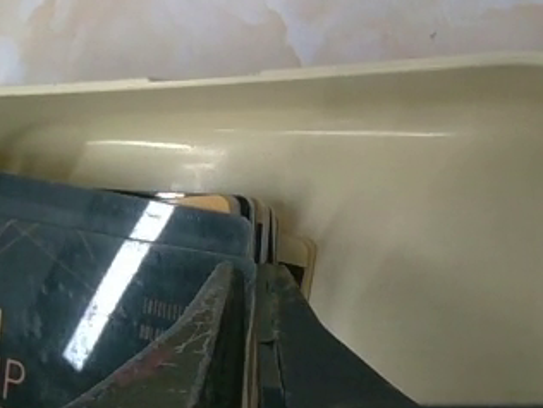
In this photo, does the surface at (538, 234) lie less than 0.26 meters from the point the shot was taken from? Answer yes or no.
yes
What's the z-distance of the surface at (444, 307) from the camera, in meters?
~0.169 meters
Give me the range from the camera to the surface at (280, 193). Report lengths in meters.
~0.182 meters
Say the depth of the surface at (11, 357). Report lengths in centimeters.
~18.6 centimeters
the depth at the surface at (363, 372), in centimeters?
~9.1 centimeters
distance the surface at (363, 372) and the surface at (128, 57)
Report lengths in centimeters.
~14.0 centimeters
